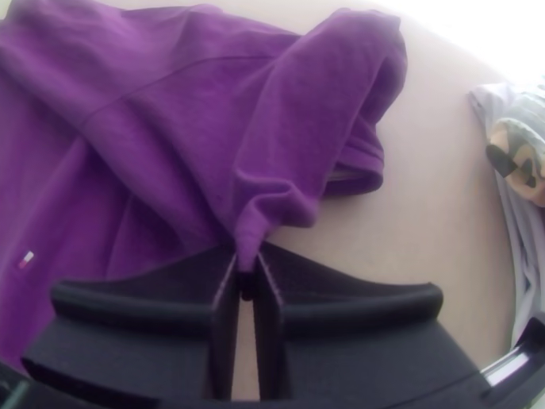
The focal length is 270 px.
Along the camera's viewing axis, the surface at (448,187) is 17 cm out.
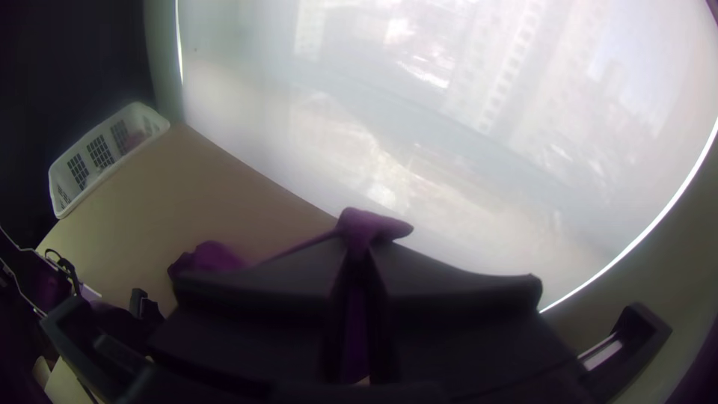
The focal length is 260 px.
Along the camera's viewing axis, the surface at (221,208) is 55 cm out.
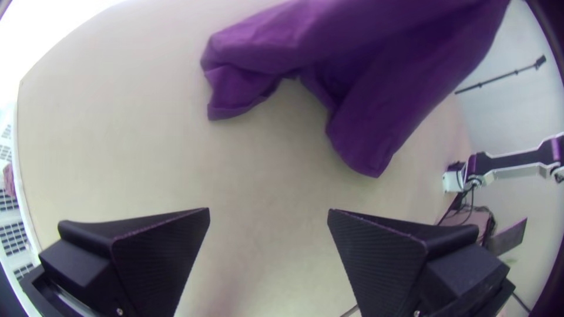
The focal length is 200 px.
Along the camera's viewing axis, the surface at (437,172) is 38 cm out.
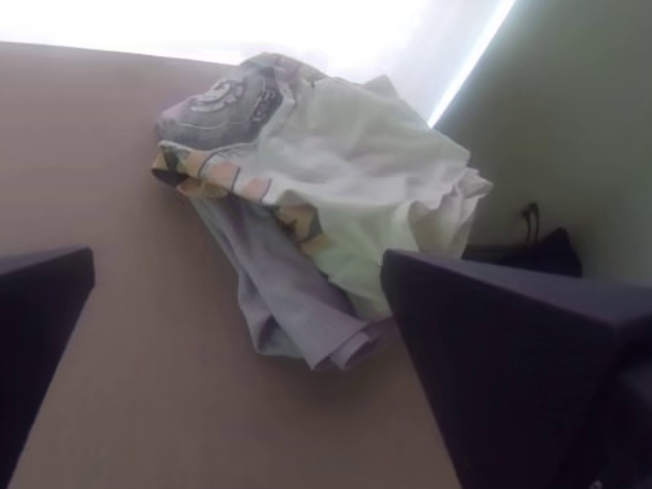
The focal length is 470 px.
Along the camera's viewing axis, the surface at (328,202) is 35 cm out.
